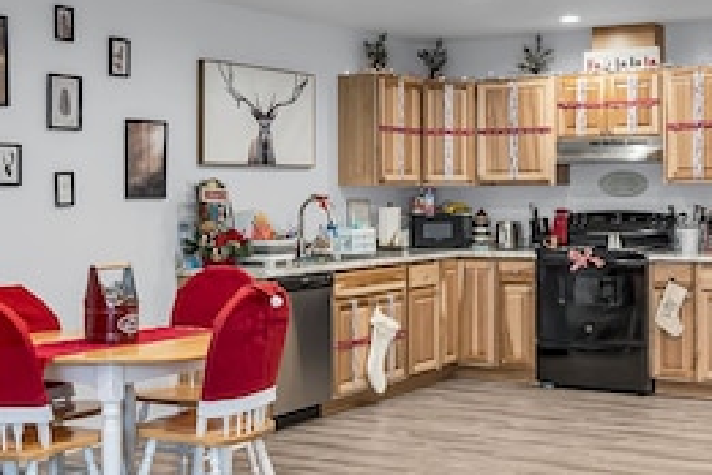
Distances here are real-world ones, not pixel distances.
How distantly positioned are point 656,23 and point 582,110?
0.79 metres

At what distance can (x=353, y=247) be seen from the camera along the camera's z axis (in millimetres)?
8471

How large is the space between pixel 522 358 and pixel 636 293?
1.03 metres

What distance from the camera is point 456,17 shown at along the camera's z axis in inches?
326

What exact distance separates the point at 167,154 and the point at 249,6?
124cm

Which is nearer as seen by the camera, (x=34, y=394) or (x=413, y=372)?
(x=34, y=394)

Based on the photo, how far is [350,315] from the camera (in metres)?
7.69

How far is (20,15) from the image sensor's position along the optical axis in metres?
6.08

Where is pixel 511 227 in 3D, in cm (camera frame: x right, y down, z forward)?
(119, -7, 936)

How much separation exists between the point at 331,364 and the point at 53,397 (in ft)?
7.40

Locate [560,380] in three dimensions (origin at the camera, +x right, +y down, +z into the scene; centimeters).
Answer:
(142, 99, 854)

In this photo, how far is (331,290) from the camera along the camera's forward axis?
24.5 ft

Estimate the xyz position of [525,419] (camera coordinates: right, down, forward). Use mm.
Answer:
(1026, 1099, 7451)

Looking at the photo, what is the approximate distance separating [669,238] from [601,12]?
1.76 meters

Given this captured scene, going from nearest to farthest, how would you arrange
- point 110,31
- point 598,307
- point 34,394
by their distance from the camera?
point 34,394
point 110,31
point 598,307

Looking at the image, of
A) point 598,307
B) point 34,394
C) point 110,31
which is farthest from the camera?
point 598,307

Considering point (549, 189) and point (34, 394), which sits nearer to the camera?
point (34, 394)

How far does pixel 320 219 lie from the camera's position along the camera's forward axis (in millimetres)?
8474

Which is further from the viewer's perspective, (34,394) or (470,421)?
(470,421)

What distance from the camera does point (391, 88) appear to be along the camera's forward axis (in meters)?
8.80

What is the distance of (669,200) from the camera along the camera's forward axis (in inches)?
347

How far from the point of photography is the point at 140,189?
6810 millimetres

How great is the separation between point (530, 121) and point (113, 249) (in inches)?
143
